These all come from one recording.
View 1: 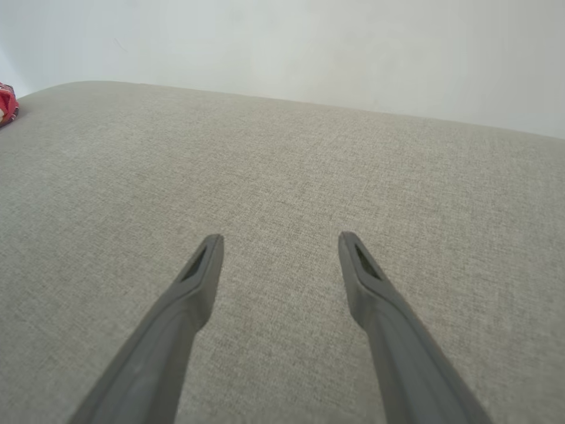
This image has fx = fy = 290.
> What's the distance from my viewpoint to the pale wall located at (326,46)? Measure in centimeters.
45.7cm
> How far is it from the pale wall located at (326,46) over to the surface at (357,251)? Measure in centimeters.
45.0cm
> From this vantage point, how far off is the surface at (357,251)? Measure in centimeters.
9.7cm
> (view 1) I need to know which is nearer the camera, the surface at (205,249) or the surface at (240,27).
The surface at (205,249)
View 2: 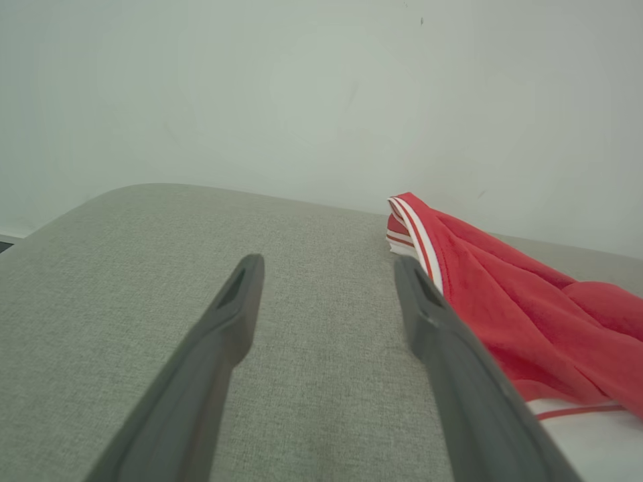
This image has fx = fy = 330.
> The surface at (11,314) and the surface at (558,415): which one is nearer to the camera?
The surface at (558,415)
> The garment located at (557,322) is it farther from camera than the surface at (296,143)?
No
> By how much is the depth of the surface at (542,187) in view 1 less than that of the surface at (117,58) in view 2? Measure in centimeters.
38.3cm
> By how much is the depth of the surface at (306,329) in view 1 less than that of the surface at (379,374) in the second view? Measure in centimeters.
9.2cm
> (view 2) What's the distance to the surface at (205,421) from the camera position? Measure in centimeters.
6.3cm
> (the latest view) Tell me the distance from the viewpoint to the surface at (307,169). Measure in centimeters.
61.4cm
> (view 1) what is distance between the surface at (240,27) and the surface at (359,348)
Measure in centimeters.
54.6cm
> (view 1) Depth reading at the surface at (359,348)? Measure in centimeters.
10.9cm
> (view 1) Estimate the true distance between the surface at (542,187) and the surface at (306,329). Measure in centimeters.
17.6cm
